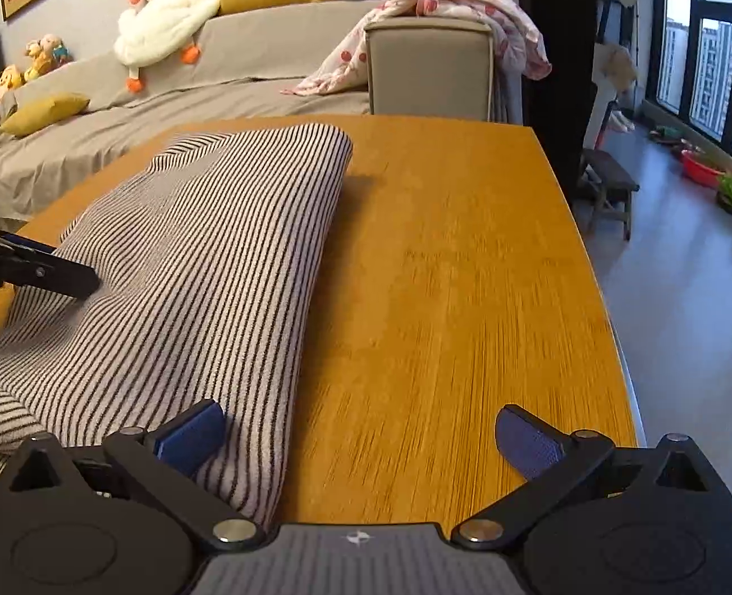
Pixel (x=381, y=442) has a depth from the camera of 5.8 inches.
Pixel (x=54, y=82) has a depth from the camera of 55.0 inches.
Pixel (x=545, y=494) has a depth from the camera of 2.5 inches.
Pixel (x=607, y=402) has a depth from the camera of 6.1 inches.
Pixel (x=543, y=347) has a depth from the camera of 7.2 inches.
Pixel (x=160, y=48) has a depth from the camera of 47.8 inches.
